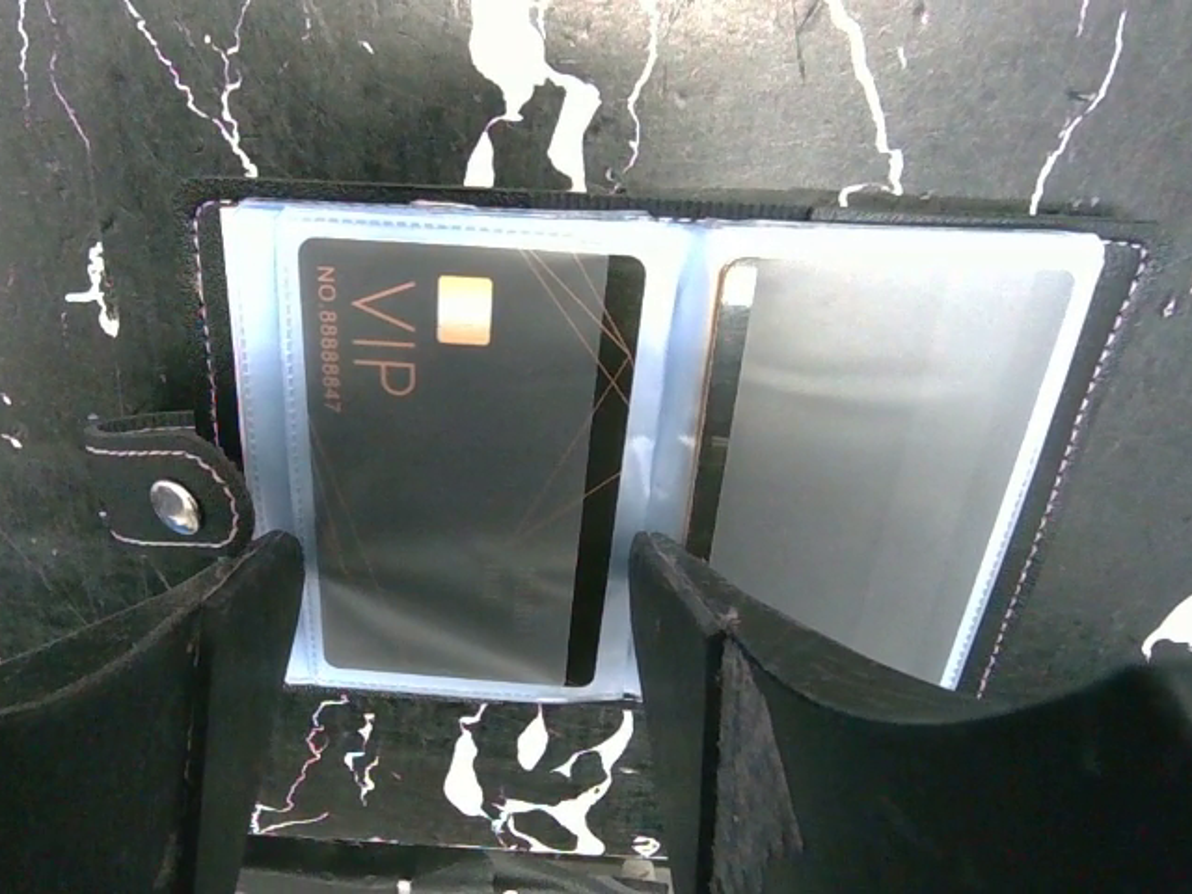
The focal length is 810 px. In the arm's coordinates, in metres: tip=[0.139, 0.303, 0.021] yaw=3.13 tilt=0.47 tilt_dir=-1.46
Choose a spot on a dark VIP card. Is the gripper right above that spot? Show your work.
Dark VIP card: pixel (470, 343)
Going straight down, the gripper lands at: (459, 550)
Gap right in the image ~ 0.004 m
Gap up in the image ~ 0.040 m
Image right, in the arm's axes = (cos(yaw), sin(yaw)) = (cos(3.13), sin(3.13)) = (-1.000, 0.012)
Image up, in the arm's axes = (-sin(yaw), cos(yaw)) = (-0.012, -1.000)
Move = gap right * image right + gap up * image up = 0.004 * (-1.000, 0.012) + 0.040 * (-0.012, -1.000) = (-0.004, -0.040) m
Goal = tip + move = (0.139, 0.303) + (-0.004, -0.040) = (0.135, 0.263) m
Length of the move = sqrt((-0.004)**2 + (-0.040)**2) = 0.040 m
Lined up (within 0.02 m)? 0.040 >= 0.02, so no
